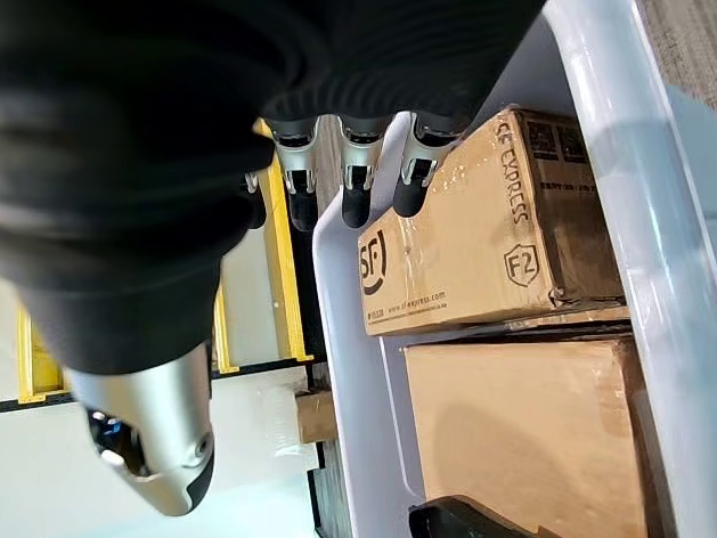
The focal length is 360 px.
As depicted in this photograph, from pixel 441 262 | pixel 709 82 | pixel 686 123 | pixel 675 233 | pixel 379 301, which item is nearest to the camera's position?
pixel 675 233

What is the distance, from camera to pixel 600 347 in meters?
0.231

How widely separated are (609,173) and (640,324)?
0.201 ft

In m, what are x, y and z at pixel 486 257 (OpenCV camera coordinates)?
(0.091, -0.008, 0.264)

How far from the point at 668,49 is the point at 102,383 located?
0.679m

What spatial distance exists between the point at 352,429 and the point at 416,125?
42.4cm

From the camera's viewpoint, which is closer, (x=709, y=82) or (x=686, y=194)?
(x=686, y=194)

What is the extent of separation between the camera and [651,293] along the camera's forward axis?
0.474 feet

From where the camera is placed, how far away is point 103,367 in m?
0.065

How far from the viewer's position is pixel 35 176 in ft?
0.153

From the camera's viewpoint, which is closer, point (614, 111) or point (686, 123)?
point (614, 111)

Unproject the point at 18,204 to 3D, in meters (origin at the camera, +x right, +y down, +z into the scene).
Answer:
(-0.047, -0.009, 0.048)

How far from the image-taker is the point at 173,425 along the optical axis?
0.262 feet

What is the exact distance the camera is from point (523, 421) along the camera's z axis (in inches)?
11.24

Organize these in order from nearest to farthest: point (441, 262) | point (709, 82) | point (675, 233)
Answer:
point (675, 233) < point (441, 262) < point (709, 82)

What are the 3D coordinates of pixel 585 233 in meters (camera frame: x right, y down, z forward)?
(0.144, -0.022, 0.240)

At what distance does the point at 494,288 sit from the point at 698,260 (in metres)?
0.123

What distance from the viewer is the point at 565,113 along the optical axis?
0.832 feet

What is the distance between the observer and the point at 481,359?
0.322m

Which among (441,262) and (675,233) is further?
(441,262)

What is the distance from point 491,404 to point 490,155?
0.670 feet

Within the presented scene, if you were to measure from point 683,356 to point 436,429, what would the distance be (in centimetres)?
28.5

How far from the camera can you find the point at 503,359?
0.301m
